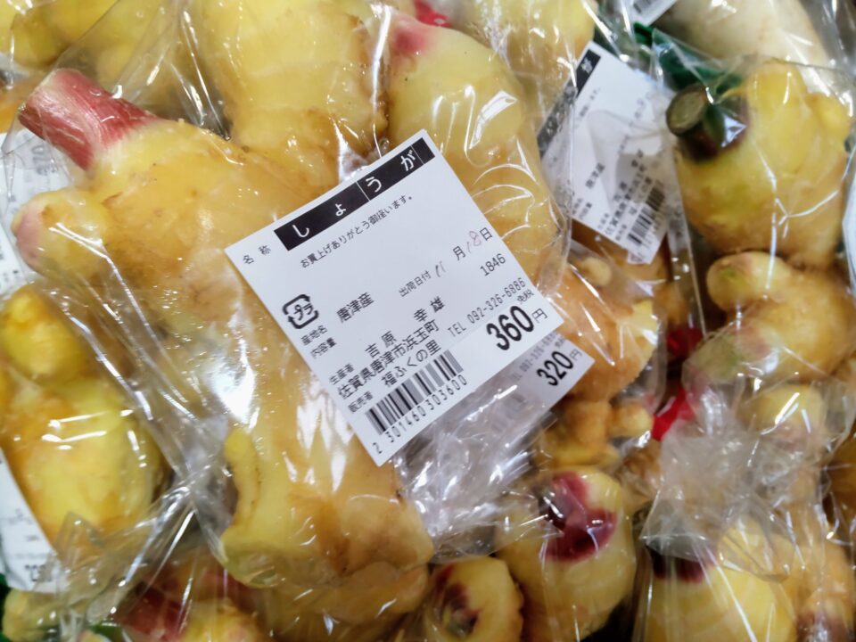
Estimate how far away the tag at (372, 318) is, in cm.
14.0
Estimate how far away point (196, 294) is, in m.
0.133
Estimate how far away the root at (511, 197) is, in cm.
17.3
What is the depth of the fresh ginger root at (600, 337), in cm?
18.4
